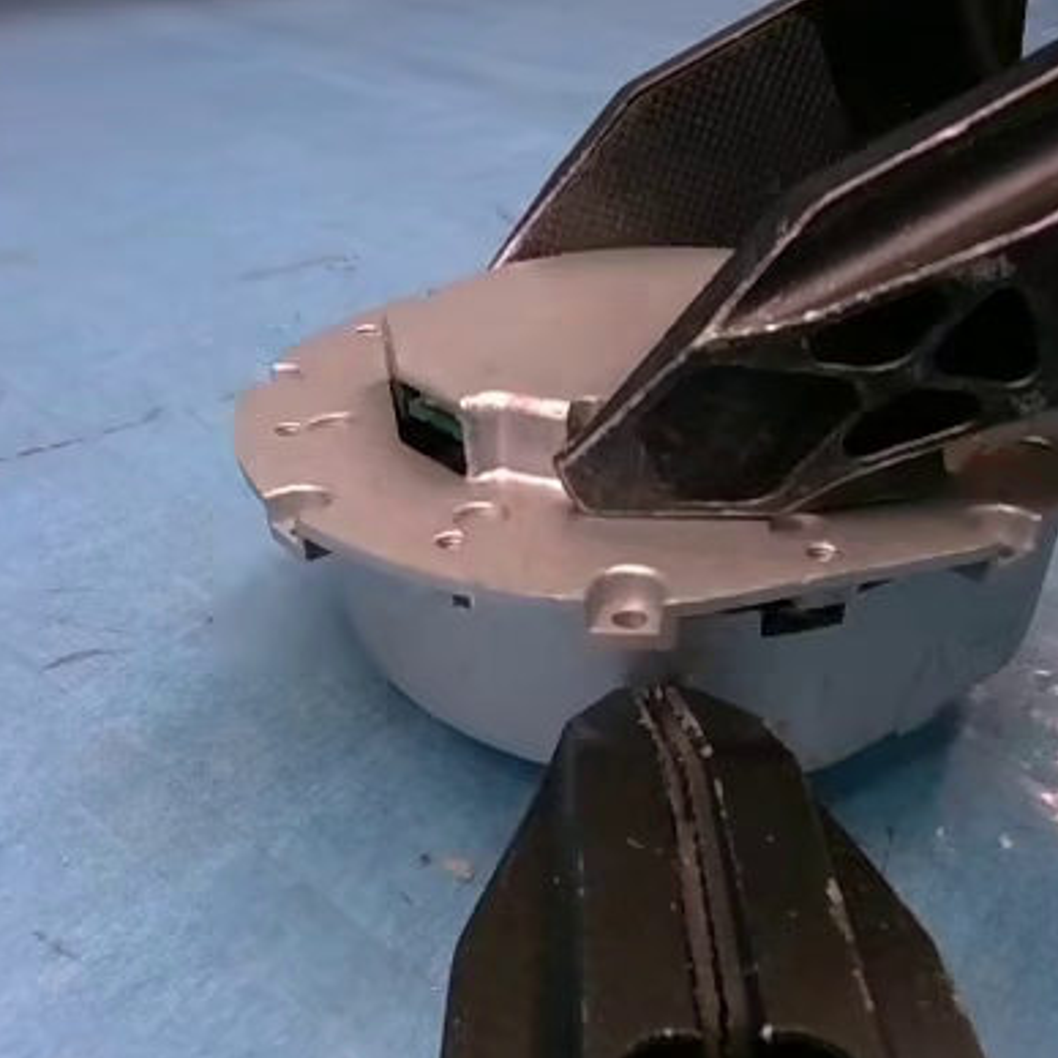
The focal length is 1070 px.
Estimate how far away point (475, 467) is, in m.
0.110
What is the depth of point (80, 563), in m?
0.158
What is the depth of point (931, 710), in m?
0.117
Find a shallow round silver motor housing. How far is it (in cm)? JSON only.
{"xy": [503, 603], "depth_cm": 9.5}
